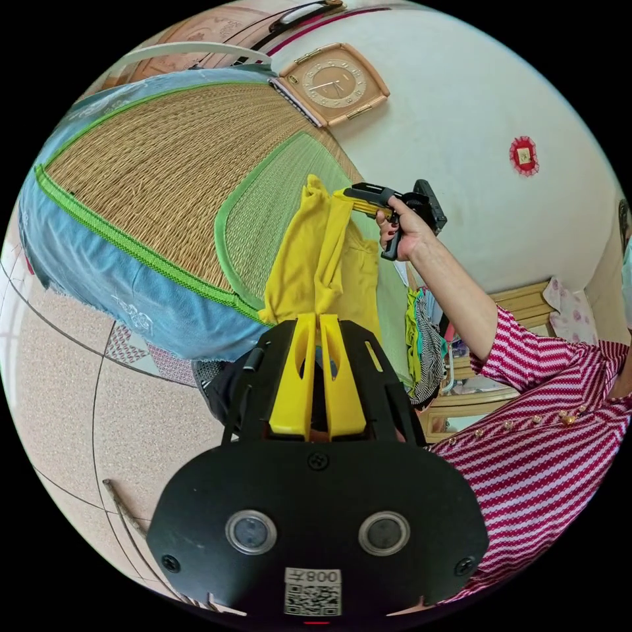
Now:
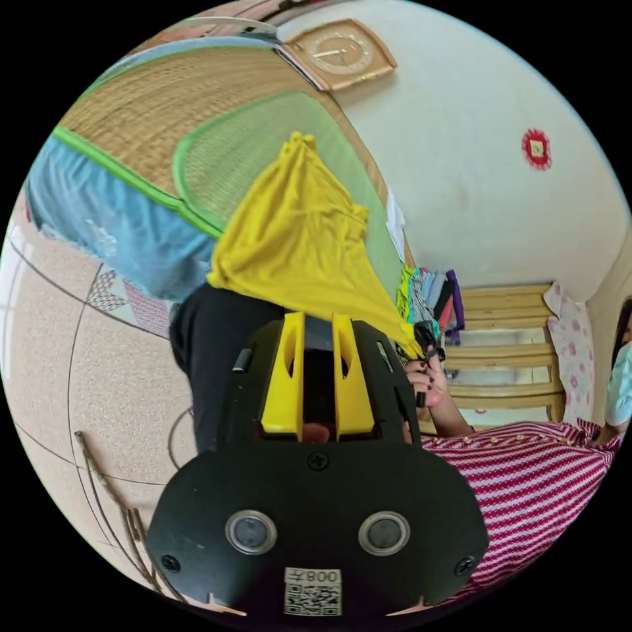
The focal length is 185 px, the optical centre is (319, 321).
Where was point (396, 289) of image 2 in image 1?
[404, 315]
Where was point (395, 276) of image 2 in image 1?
[402, 301]
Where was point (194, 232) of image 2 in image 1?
[249, 321]
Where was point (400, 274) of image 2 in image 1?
[406, 299]
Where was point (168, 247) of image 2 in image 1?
[220, 334]
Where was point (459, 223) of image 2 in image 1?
[455, 240]
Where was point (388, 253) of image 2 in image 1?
[394, 283]
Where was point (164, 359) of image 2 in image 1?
[189, 406]
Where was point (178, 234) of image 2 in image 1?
[232, 324]
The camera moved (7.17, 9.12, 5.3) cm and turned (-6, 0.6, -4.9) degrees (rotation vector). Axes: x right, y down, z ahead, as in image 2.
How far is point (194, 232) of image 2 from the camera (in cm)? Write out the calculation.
In image 1: (249, 321)
Lens distortion: too large to triangulate
Estimated depth ≈ 20.9 cm
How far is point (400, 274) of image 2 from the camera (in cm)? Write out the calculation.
In image 1: (406, 299)
Lens distortion: too large to triangulate
Estimated depth ≈ 120.3 cm
